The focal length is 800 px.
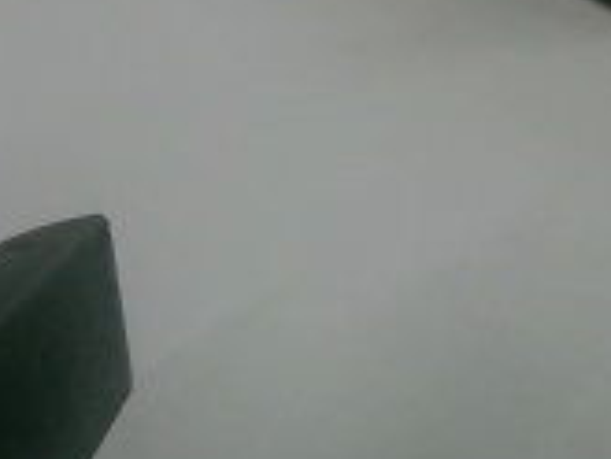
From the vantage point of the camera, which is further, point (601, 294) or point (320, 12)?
point (320, 12)

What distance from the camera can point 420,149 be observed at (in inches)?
6.94

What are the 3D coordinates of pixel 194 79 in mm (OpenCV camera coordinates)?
(-26, -36, 203)

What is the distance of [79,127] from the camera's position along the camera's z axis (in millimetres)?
194

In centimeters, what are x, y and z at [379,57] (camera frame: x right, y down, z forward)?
(1.9, -4.3, 20.3)

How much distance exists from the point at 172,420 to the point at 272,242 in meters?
0.042

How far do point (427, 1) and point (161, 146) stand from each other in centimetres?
8.5

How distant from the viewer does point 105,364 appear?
93 mm

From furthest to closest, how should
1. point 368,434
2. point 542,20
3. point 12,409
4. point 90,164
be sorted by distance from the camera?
point 542,20 → point 90,164 → point 368,434 → point 12,409

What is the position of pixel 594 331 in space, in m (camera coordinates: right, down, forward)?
(0.052, 0.018, 0.137)

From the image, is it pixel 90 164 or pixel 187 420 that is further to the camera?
pixel 90 164

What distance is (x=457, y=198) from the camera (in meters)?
0.164

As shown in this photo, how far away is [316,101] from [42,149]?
0.205ft

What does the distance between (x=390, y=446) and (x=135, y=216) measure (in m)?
0.075

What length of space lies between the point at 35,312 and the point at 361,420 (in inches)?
2.57

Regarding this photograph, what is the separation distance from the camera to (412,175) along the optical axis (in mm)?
171

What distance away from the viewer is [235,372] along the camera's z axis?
0.460 ft

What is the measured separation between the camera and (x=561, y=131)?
0.176 m

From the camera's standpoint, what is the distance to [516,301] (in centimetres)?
14.4

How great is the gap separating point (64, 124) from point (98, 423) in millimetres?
118

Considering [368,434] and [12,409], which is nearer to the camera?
[12,409]

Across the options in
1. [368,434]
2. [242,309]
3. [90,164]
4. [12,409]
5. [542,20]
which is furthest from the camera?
[542,20]

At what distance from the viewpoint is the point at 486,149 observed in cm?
17.4
